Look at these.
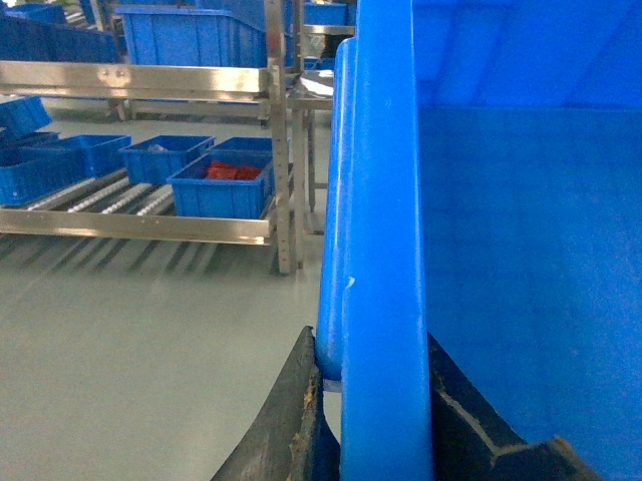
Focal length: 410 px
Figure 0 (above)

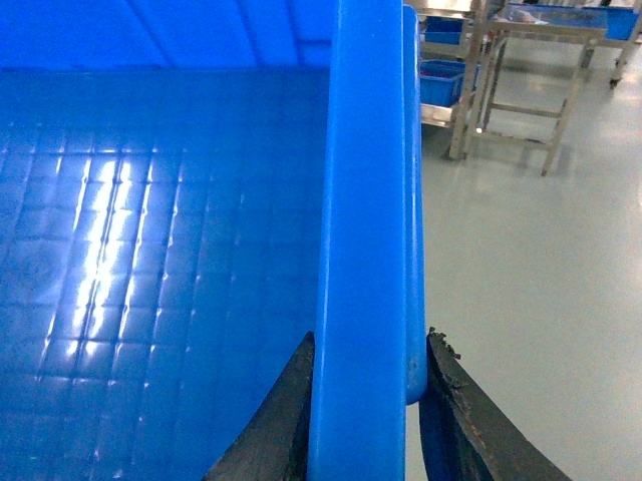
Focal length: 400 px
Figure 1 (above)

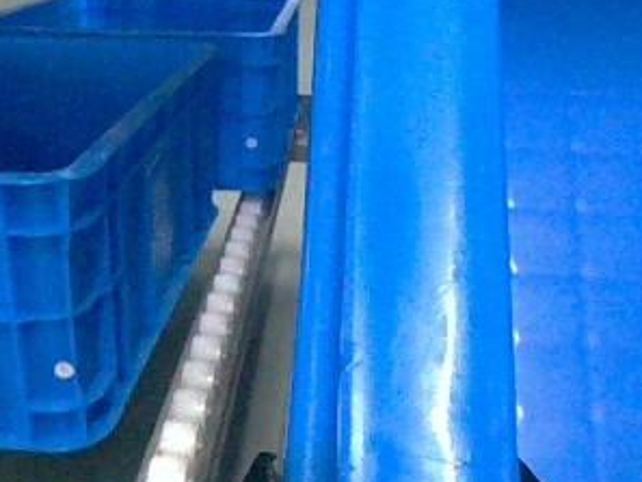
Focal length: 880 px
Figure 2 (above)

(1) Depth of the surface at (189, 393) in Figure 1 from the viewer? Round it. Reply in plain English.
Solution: The depth of the surface at (189, 393) in Figure 1 is 22 cm.
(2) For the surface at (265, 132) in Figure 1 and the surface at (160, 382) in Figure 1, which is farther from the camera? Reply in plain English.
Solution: Of the surface at (265, 132) in Figure 1 and the surface at (160, 382) in Figure 1, the more remote from the camera is the surface at (265, 132) in Figure 1.
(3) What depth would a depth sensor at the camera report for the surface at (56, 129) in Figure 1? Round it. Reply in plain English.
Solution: The surface at (56, 129) in Figure 1 lies at roughly 28 cm from the camera.
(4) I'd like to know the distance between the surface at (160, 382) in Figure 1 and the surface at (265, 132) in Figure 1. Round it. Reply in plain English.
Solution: distance from the surface at (160, 382) in Figure 1 to the surface at (265, 132) in Figure 1 is roughly 16 cm
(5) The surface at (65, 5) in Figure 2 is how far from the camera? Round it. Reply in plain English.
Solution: The distance between the lens and the surface at (65, 5) in Figure 2 is 115 cm.
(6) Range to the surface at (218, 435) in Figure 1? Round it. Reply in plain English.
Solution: Looking through the camera, the surface at (218, 435) in Figure 1 is about 21 cm away.
